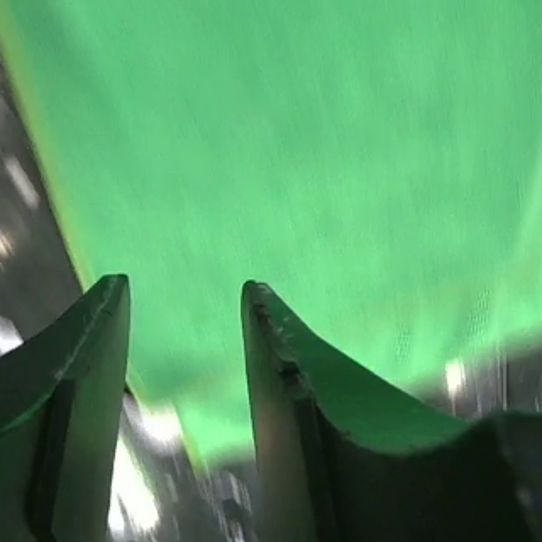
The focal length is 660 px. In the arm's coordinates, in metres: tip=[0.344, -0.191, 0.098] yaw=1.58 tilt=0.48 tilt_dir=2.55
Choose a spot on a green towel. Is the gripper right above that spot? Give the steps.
Green towel: at (378, 56)
Spot straight below the gripper: (120, 160)
Gap right in the image ≈ 0.088 m
Gap up in the image ≈ 0.029 m
Image right, in the arm's axes = (cos(yaw), sin(yaw)) = (cos(1.58), sin(1.58)) = (-0.009, 1.000)
Image up, in the arm's axes = (-sin(yaw), cos(yaw)) = (-1.000, -0.009)
Move = gap right × image right + gap up × image up = 0.088 × (-0.009, 1.000) + 0.029 × (-1.000, -0.009) = (-0.030, 0.088) m
New position = tip + move = (0.344, -0.191) + (-0.030, 0.088) = (0.314, -0.103) m
Length of the move = √((-0.030)² + 0.088²) = 0.093 m
Lined up (within 0.02 m)? 0.093 ≥ 0.02, so no
